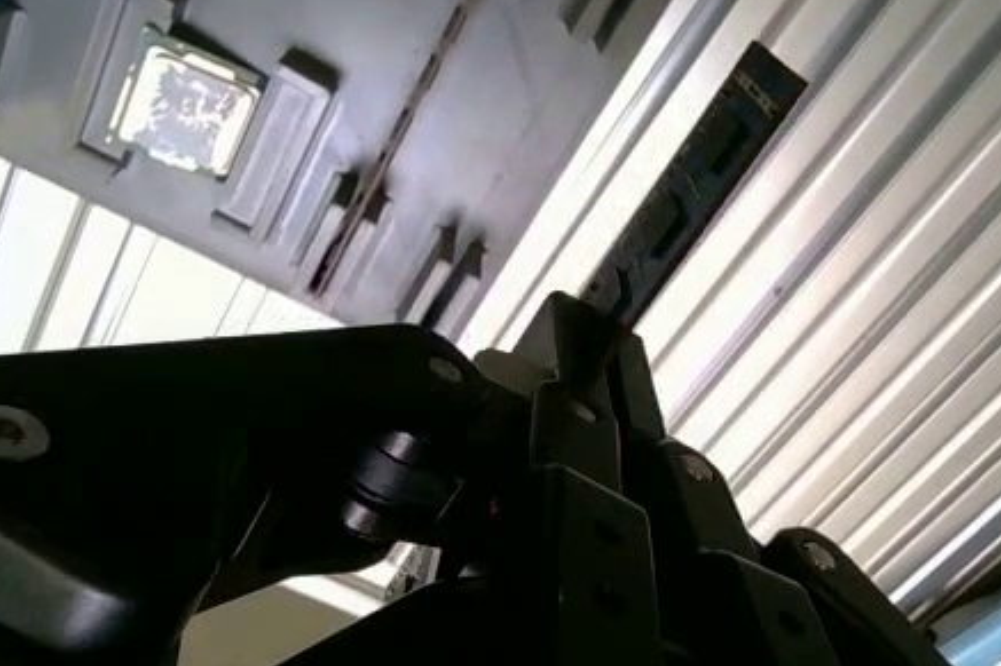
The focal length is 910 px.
Operator: If one sentence says the ram is not left of centre and another says the ram is not right of centre, which sentence is wrong, the first or the second?
A: the second
B: the first
Robot: A
Operator: Moving the ram away from the photo's centre by pushing: which side is the pusher on, left or right?
A: left
B: right
Robot: A
